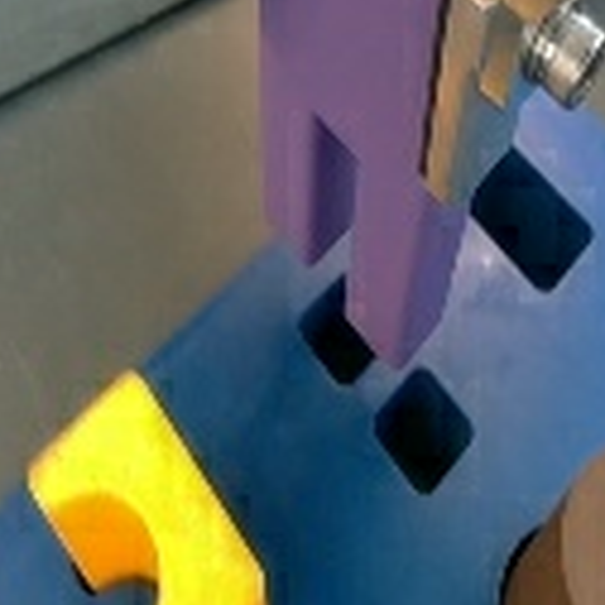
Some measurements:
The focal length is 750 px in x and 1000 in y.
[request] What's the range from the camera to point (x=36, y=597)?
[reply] ~205 mm.
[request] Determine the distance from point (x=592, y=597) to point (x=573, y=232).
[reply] ~123 mm.
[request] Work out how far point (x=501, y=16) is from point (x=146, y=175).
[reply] ~229 mm.
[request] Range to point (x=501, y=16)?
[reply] ~106 mm.
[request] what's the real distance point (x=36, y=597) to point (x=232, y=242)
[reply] ~131 mm.
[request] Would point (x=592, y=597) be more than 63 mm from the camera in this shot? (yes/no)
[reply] Yes.
